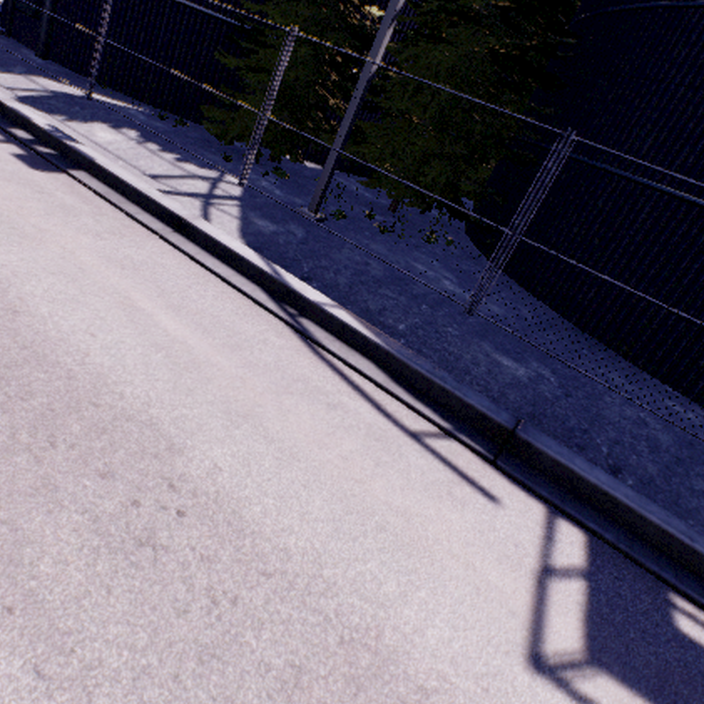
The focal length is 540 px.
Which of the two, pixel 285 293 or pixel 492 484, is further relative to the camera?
pixel 285 293

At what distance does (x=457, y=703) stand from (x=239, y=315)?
13.4ft

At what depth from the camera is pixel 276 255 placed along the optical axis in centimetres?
852

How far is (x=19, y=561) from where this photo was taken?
272 centimetres

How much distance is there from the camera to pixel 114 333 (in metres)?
4.71

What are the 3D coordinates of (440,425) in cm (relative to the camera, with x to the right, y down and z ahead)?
(87, 72, 579)

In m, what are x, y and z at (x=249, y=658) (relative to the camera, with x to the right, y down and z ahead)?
(-0.55, 1.57, 2.92)

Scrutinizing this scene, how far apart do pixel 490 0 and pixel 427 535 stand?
12112mm

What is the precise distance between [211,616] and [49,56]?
59.0ft

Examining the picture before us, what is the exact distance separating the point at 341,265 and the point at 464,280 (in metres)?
3.25

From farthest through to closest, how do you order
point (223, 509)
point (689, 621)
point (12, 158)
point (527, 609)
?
point (12, 158) > point (689, 621) > point (527, 609) > point (223, 509)

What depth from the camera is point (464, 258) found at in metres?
13.0

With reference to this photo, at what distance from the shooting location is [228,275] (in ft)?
22.0

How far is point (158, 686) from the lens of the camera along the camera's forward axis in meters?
2.60

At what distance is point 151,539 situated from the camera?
3196mm

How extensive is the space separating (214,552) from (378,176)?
11479 millimetres

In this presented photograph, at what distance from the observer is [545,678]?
375 centimetres

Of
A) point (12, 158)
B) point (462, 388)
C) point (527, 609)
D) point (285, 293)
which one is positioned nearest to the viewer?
point (527, 609)

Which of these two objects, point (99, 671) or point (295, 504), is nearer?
point (99, 671)

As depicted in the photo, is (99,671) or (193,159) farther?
(193,159)

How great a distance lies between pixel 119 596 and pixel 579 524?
4171 millimetres

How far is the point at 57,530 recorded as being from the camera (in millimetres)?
2953

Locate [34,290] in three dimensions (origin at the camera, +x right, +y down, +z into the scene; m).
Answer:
(-3.04, -0.59, 4.72)
